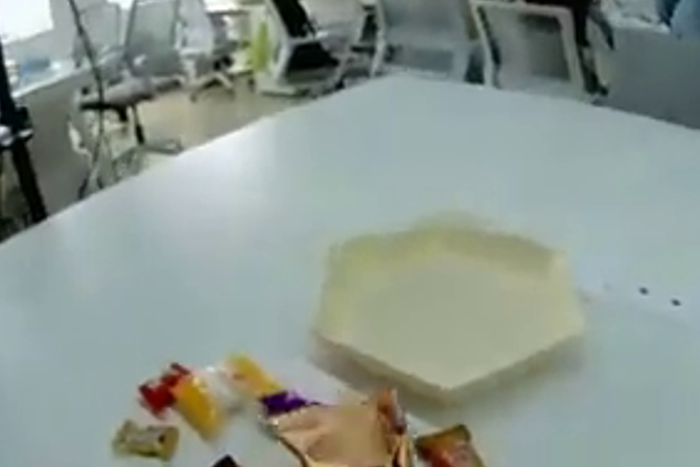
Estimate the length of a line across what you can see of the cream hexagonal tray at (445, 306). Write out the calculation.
Actual size ≈ 20.1 cm
Edge pixels: (318, 309), (579, 309)
Size in the image = 579 - 318 = 261 px
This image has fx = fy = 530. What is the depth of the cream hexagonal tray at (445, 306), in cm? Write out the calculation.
Depth = focal length · actual size / size in the image = 530 · 20.1 / 261 = 40.8 cm
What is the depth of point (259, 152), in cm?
76.8
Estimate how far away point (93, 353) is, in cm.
38.8
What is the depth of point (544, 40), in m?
1.694
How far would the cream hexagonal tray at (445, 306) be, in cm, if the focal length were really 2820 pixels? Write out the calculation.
Depth = focal length · actual size / size in the image = 2820 · 20.1 / 261 = 217.2 cm
